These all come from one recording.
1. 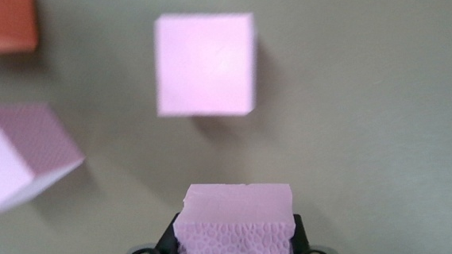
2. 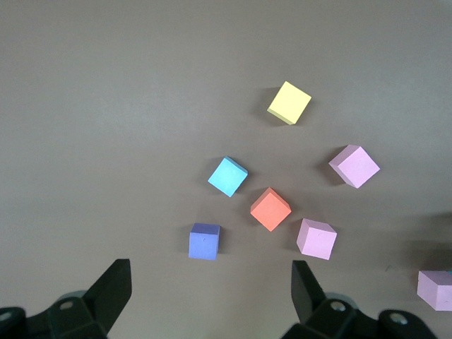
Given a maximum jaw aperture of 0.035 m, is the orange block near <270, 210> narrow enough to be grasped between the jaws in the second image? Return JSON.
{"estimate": false}

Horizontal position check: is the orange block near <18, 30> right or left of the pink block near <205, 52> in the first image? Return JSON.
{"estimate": "left"}

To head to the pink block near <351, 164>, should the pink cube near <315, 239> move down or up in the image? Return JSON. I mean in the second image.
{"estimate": "up"}

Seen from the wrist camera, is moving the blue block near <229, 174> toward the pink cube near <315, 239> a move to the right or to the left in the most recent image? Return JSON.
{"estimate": "right"}

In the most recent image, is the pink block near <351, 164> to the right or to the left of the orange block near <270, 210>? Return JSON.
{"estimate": "right"}

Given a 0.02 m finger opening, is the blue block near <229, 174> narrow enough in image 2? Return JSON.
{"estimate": false}

